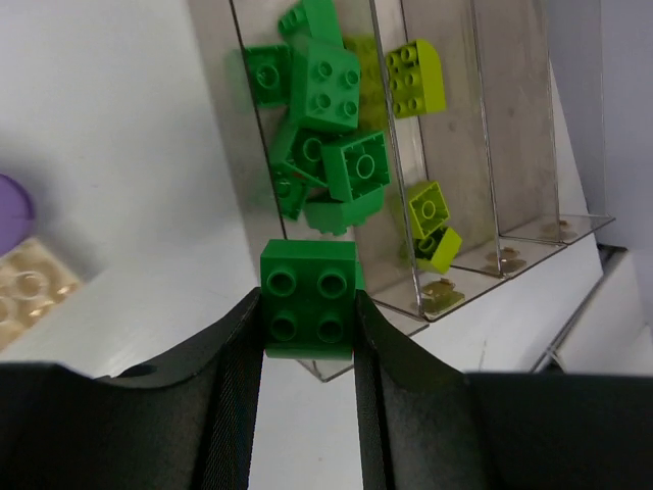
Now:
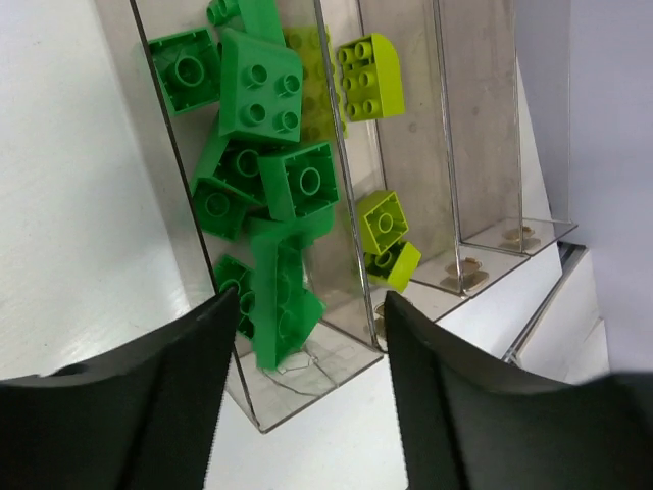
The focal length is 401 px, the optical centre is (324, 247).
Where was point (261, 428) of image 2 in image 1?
[323, 377]
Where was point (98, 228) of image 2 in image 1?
[185, 204]
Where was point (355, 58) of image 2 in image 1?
[401, 62]
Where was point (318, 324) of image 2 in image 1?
hidden
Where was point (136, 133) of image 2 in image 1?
[217, 125]
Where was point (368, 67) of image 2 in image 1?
[413, 69]
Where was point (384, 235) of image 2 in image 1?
[427, 221]
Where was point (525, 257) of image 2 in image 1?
[562, 246]
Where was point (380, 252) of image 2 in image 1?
[423, 236]
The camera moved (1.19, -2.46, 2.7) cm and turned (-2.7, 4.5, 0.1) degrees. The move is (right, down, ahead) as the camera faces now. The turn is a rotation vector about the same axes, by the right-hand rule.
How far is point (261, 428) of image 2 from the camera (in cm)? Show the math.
Match in image 1: (323, 377)
Lens distortion: small
Without the rotation = (323, 377) rotated by (2.7, -4.5, -0.1) degrees = (292, 357)
Disparity in y = 357 - 428 = -71 px
Pixels from centre = 357 - 247 = 110 px
Depth = (focal length * move down - pixels from centre * move ahead) / disparity = (401 * (-2.46) - 110 * 2.7) / (-71) = (-986.46 - 297) / (-71) = -1283.46 / (-71) = 18.1 cm
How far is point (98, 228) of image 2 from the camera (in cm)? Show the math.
Match in image 1: (185, 204)
Lens distortion: small
Without the rotation = (185, 204) rotated by (2.7, -4.5, -0.1) degrees = (148, 183)
Disparity in x = 148 - 98 = 50 px
Pixels from centre = 148 - 324 = -176 px
Depth = (focal length * move right - pixels from centre * move ahead) / disparity = (401 * 1.19 - (-176) * 2.7) / 50 = (477.19 - (-475.2)) / 50 = 952.39 / 50 = 19.0 cm
